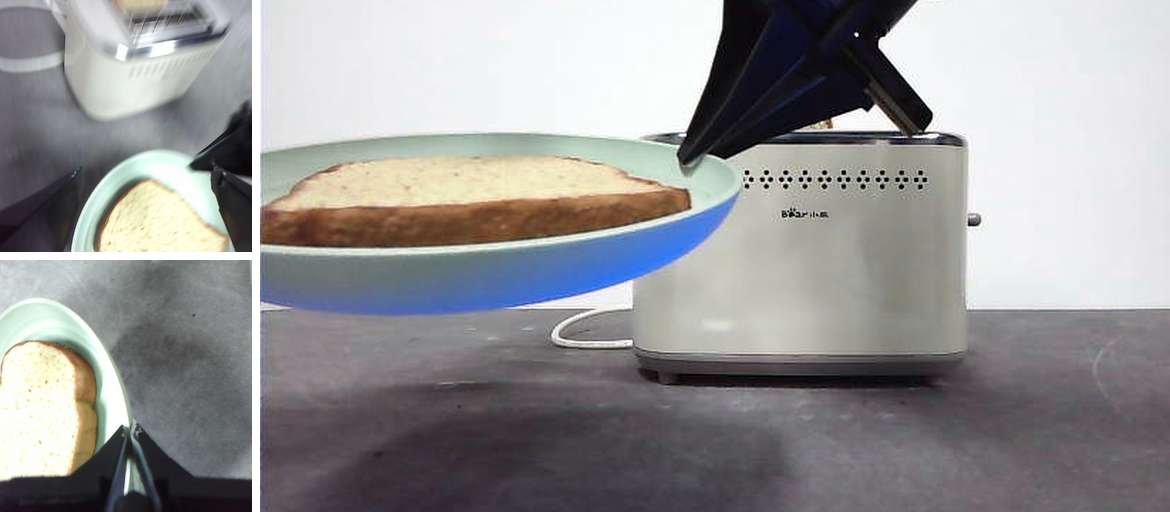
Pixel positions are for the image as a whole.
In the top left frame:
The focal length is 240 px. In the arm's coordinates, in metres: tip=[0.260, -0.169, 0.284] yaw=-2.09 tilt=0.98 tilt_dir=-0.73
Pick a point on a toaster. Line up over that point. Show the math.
Toaster: pixel (118, 79)
Spot straight below the gripper: (93, 243)
Offset right in the image ≈ -0.005 m (as if seen from straight overhead; perspective puts the point's pixel right of the landing spot)
Offset up in the image ≈ 0.195 m
Image right, in the arm's axes = (cos(yaw), sin(yaw)) = (cos(-2.09), sin(-2.09)) = (-0.496, -0.868)
Image up, in the arm's axes = (-sin(yaw), cos(yaw)) = (0.868, -0.496)
Move = offset right × image right + offset up × image up = -0.005 × (-0.496, -0.868) + 0.195 × (0.868, -0.496) = (0.172, -0.092) m
New position = tip + move = (0.260, -0.169) + (0.172, -0.092) = (0.432, -0.261) m
Length of the move = √(0.172² + (-0.092)²) = 0.195 m
Lined up to begin with (within 0.02 m)? 0.195 ≥ 0.02, so no
